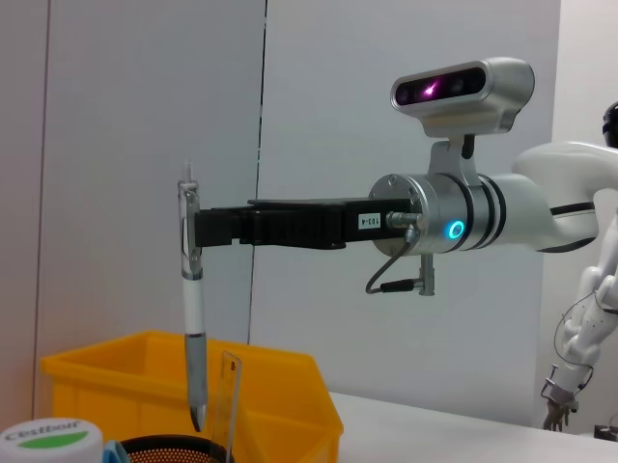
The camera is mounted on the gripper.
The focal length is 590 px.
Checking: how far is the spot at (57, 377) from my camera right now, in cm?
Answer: The depth of the spot at (57, 377) is 47.4 centimetres.
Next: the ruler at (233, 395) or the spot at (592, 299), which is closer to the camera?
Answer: Looking at the ruler at (233, 395) and the spot at (592, 299), the camera sits closer to the ruler at (233, 395).
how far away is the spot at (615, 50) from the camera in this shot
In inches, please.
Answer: The spot at (615, 50) sits 89.0 inches from the camera.
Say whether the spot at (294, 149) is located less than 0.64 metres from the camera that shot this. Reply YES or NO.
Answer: NO.
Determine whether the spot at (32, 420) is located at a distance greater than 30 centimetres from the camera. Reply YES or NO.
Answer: YES.
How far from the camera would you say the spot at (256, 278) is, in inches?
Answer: The depth of the spot at (256, 278) is 34.5 inches.
